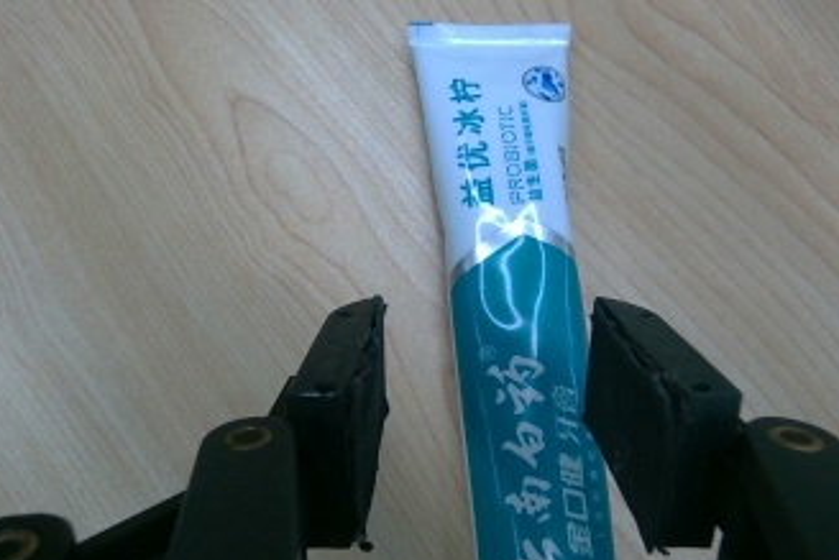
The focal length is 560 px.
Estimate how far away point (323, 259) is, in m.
0.152
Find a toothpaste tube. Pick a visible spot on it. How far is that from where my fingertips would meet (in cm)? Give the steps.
Where the fingertips would meet: pixel (485, 339), depth: about 11.2 cm
Toothpaste tube: pixel (489, 67), depth: about 14.9 cm
Forward = object depth - fingertip depth = 14.9 - 11.2 = 3.7 cm
Right of the fingertips: about 0.4 cm
Down from the fingertips: about -7.1 cm
Straight-line distance = sqrt(forward^2 + right^2 + down^2) = sqrt(3.7^2 + 0.4^2 + (-7.1)^2) = 8.0 cm
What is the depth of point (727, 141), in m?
0.163
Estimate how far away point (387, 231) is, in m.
0.154
